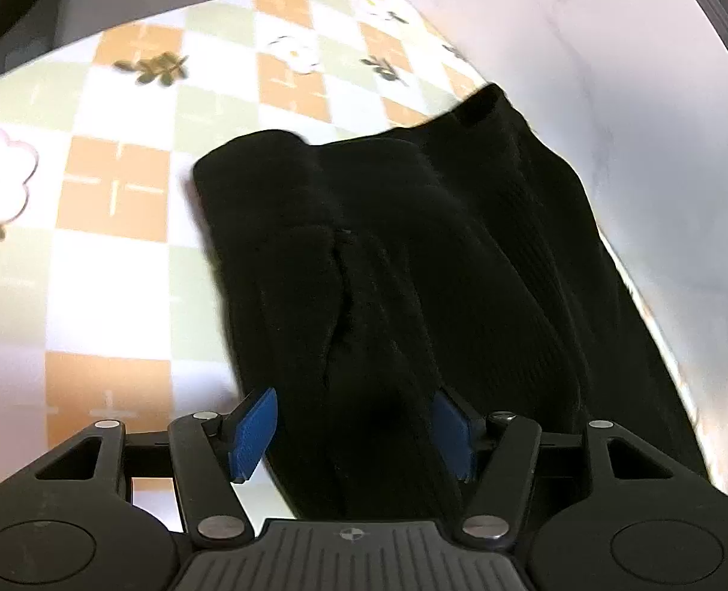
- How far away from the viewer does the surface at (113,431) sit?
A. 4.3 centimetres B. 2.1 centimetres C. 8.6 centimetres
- C.
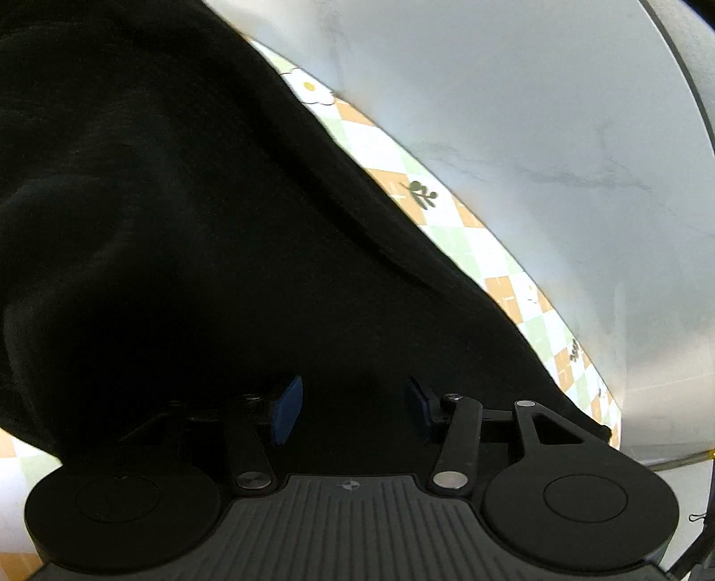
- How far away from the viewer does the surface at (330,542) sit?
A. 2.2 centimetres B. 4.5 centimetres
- B.
